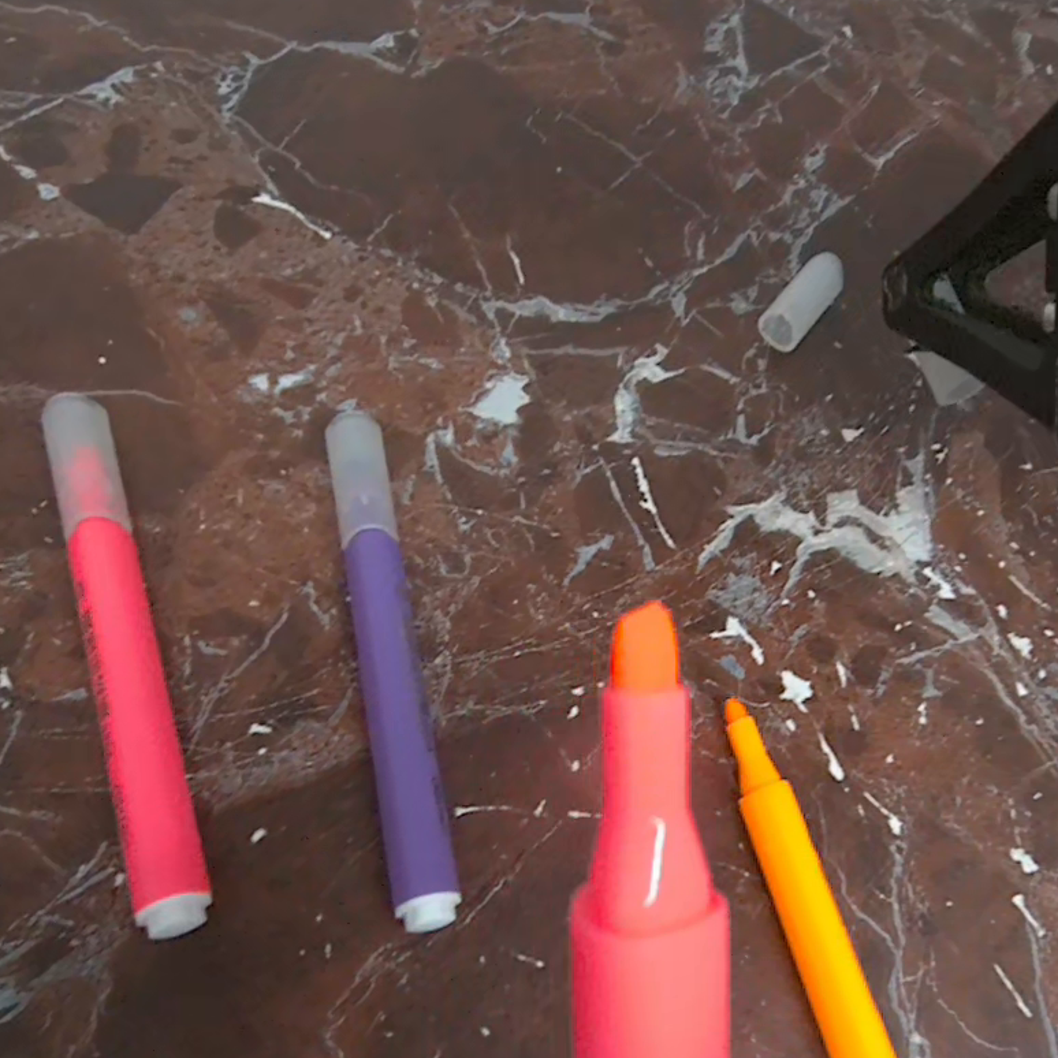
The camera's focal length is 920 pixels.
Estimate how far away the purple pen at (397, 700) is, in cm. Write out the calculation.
Physical span ≈ 13.7 cm
Edges: (357, 411), (430, 931)
Apparent span = √((430 - 357)² + (931 - 411)²) = 525 px
Distance = focal length · physical span / apparent span = 920 · 13.7 / 525 = 24.0 cm
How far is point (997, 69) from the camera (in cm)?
41.9
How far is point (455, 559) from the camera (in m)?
0.27
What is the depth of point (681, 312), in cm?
32.0
